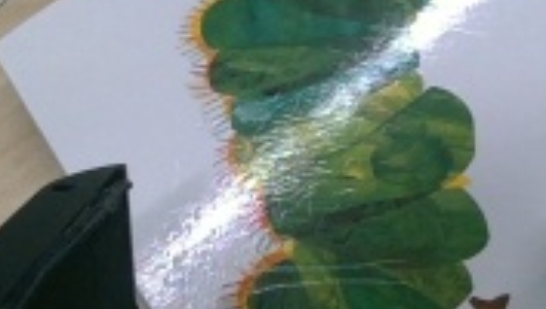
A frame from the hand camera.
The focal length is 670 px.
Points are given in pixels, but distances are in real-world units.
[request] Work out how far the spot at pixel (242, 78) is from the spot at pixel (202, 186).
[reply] 2.3 centimeters
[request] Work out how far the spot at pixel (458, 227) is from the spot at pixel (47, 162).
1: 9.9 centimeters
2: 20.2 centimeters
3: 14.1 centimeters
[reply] 1
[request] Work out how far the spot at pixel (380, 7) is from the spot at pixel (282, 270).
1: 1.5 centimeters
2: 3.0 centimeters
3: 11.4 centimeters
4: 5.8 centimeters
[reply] 4
